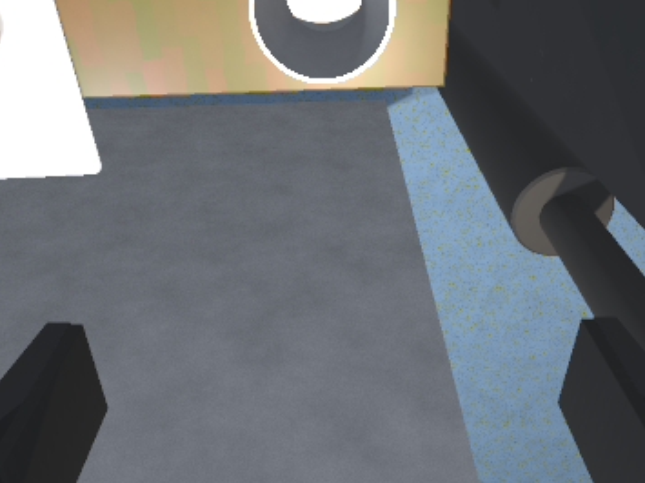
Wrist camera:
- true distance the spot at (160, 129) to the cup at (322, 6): 75cm.
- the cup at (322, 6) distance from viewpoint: 42cm.
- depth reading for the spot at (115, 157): 100cm.
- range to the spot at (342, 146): 99cm.
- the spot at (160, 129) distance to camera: 110cm.
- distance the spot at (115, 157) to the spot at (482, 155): 67cm.
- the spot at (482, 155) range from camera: 59cm.
